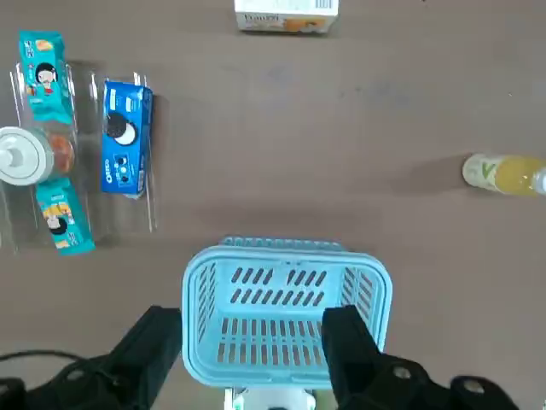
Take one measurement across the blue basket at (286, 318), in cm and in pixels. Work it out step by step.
Actual size ≈ 25.5 cm
Opposite edges: (285, 385), (288, 239)
Apparent size = √((288 - 285)² + (385 - 239)²) = 146 px
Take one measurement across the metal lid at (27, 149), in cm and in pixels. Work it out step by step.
Actual size ≈ 7.7 cm
Opposite edges: (27, 129), (27, 185)
Apparent size = 185 - 129 = 56 px
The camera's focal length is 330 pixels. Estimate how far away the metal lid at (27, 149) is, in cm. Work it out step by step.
Depth = focal length · actual size / apparent size = 330 · 7.7 / 56 = 45.4 cm
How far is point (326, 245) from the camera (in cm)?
65.2
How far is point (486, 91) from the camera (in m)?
0.626
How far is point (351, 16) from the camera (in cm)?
58.5
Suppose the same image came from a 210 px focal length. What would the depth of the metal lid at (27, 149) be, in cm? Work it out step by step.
Depth = focal length · actual size / apparent size = 210 · 7.7 / 56 = 28.9 cm
